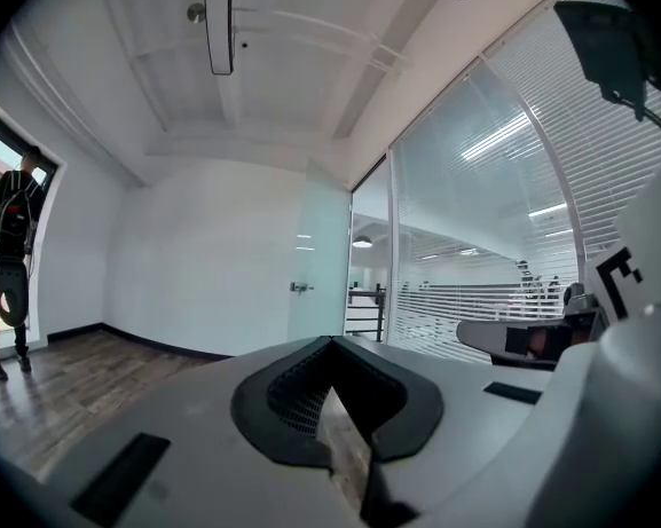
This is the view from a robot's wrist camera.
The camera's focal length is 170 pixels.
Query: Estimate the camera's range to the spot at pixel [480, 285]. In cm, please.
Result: About 63.8 cm.
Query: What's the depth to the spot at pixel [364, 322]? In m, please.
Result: 2.565 m from the camera.
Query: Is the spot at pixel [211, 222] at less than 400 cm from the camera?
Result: Yep
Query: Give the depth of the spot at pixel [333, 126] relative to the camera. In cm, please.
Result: The camera is 221.8 cm from the spot at pixel [333, 126].
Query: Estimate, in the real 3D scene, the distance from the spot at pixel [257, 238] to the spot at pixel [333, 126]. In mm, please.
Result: About 2080 mm apart.
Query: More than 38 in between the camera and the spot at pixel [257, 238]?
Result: Yep
